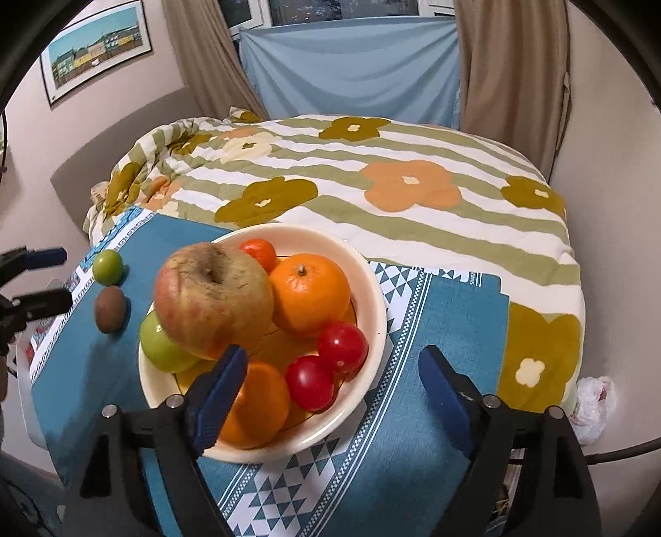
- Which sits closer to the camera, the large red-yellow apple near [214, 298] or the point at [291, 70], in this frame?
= large red-yellow apple near [214, 298]
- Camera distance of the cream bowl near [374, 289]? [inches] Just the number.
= 6.7
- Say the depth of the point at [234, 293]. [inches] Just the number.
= 4.7
